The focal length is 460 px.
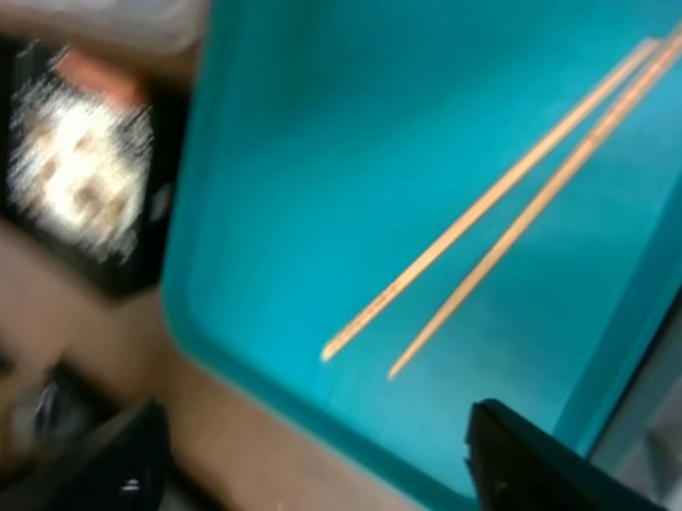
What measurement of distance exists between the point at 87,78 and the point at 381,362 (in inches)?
13.53

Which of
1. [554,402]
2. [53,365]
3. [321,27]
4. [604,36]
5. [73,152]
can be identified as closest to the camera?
[604,36]

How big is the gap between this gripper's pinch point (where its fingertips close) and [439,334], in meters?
0.189

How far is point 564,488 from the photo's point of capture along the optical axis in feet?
0.204

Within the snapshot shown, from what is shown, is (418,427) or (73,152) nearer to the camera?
(418,427)

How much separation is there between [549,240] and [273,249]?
6.90 inches

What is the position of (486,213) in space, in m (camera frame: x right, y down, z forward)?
(0.078, -0.022, 0.251)

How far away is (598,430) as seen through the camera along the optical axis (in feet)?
0.739

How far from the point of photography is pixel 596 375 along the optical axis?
9.13 inches

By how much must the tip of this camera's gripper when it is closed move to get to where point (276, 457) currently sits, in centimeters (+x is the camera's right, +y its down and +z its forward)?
(-4.5, 12.0, 25.4)

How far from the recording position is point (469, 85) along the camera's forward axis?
9.73 inches

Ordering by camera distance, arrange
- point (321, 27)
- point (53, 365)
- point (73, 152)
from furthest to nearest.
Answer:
point (53, 365) → point (73, 152) → point (321, 27)

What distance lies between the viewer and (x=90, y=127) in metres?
0.401

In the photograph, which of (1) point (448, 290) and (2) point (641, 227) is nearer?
(2) point (641, 227)

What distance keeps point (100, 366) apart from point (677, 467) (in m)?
0.456

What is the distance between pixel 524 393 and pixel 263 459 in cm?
20.7

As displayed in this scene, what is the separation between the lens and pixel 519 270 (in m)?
0.247

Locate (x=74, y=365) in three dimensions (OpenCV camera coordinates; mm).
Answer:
(-280, 116, 468)

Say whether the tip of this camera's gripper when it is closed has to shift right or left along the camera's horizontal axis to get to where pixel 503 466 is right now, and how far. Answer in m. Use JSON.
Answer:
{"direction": "right", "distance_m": 0.033}

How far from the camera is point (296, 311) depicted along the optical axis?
0.321 metres

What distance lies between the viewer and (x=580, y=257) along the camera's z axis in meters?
0.233

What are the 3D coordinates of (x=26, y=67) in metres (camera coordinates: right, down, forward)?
(-0.308, -0.184, 0.431)

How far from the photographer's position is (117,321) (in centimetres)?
42.4

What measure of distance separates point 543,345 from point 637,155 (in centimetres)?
10.2

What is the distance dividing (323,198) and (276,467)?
20.9 centimetres

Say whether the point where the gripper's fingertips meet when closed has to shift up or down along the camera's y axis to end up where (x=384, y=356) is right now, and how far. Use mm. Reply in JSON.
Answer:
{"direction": "down", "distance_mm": 30}

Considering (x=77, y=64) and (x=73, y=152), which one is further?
(x=73, y=152)
